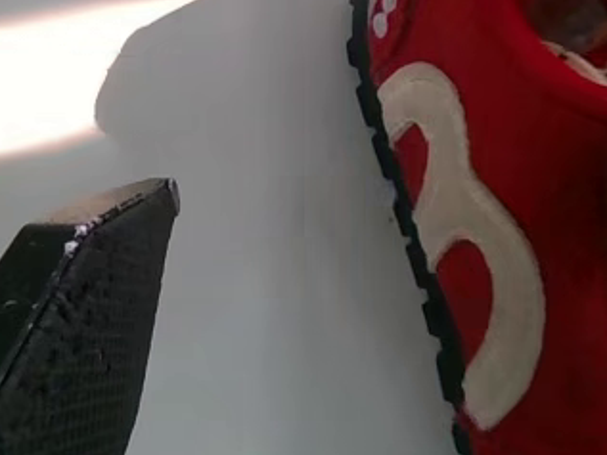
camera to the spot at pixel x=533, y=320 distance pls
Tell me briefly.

Maybe 4.5 inches.

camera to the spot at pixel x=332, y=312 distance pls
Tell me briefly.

Maybe 5.7 inches.

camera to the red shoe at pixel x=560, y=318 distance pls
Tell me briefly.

Maybe 4.4 inches.

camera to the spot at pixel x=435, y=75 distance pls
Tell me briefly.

Maybe 4.7 inches.

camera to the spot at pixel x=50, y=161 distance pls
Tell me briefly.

Maybe 5.4 inches.

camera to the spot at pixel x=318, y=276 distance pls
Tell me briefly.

Maybe 5.7 inches.

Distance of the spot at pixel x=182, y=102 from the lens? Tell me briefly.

Roughly 5.7 inches from the viewpoint.

